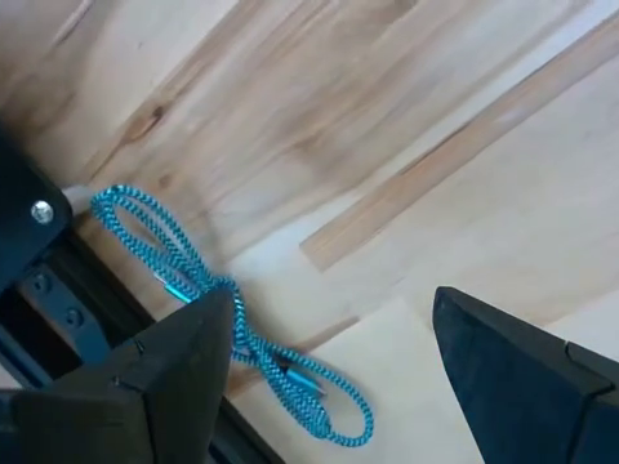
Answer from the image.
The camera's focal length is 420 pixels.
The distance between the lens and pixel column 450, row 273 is 19.5 centimetres.
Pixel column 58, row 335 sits 21.6 centimetres from the camera.
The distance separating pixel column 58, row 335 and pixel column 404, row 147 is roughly 20.0 centimetres.
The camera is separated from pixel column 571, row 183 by 17.7 centimetres.
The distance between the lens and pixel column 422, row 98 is 17.0 centimetres.
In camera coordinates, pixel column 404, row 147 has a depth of 17.7 centimetres.
